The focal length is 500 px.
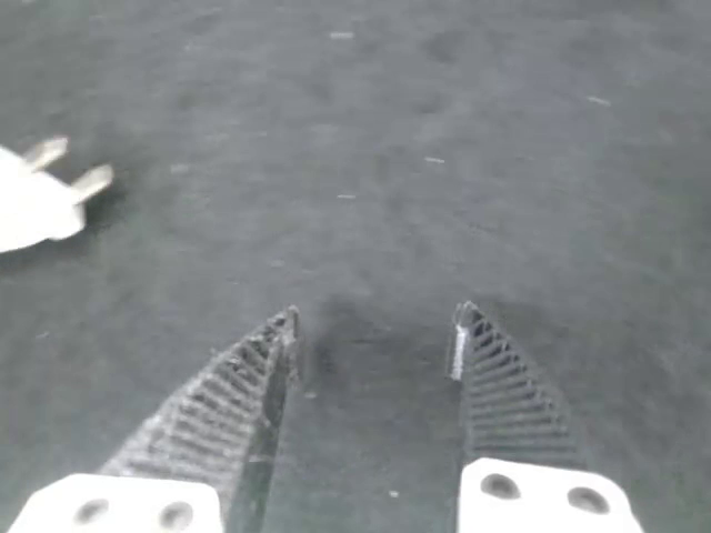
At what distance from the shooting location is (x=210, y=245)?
13.0cm

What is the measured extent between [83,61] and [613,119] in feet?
0.44

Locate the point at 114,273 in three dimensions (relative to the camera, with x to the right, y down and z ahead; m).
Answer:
(-0.061, 0.004, 0.131)

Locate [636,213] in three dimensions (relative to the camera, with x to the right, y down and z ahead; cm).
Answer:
(7.1, -1.1, 12.5)

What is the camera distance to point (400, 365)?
0.13m

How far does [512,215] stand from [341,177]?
0.144 ft

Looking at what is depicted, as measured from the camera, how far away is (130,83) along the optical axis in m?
0.13

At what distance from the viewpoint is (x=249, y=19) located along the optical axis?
0.13m

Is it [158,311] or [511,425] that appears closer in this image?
[511,425]

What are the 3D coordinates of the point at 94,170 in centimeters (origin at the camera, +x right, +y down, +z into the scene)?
(-6.4, -2.2, 12.8)

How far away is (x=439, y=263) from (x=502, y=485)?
61mm

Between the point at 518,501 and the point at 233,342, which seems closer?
the point at 518,501

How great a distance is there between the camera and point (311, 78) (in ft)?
0.42

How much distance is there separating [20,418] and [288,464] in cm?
7.2

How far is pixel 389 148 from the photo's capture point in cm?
12.7

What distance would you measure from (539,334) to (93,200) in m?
0.12

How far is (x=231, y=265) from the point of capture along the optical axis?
0.13 meters

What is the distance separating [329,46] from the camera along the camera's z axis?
0.13m

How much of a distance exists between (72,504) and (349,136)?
9.5 cm

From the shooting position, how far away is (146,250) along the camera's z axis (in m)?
0.13
